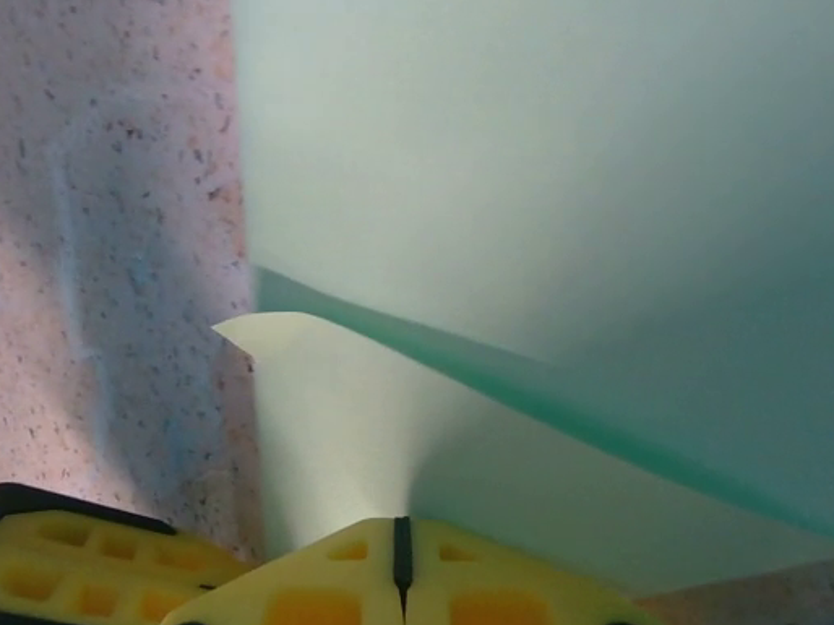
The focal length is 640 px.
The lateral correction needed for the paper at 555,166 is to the right.
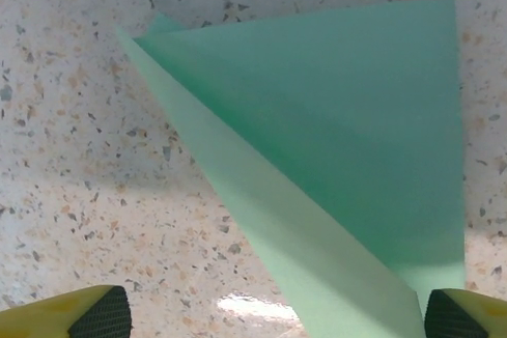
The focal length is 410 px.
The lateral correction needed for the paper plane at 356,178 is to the right.
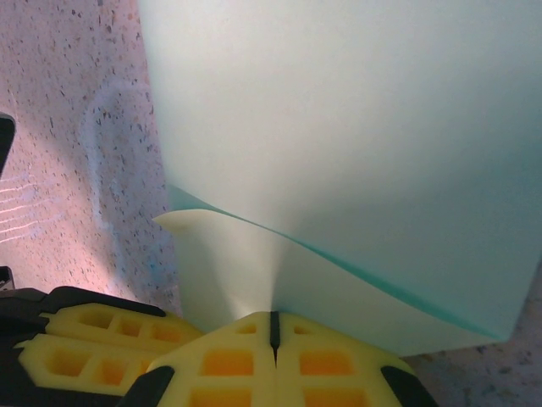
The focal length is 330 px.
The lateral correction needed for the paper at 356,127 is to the right.
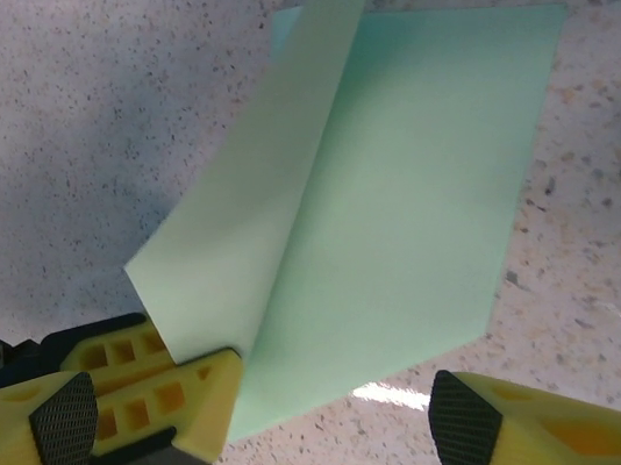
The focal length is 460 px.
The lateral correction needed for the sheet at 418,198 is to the right.
